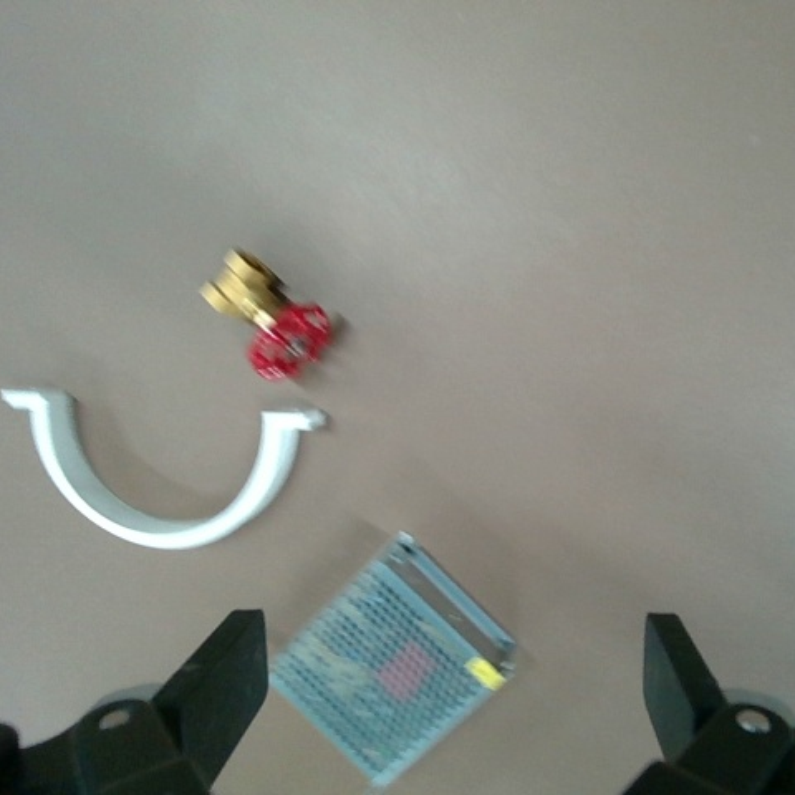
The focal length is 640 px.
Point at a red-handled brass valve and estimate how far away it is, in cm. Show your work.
Position in the image: (293, 335)
Opposite edges: (212, 281), (315, 360)
Size in the image = √((315 − 212)² + (360 − 281)²) = 130 px
Real size ≈ 7.4 cm
Depth = focal length × real size / size in the image = 640 × 7.4 / 130 = 36.4 cm
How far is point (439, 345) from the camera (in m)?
0.39
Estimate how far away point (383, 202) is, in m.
0.38
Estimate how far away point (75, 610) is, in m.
0.44
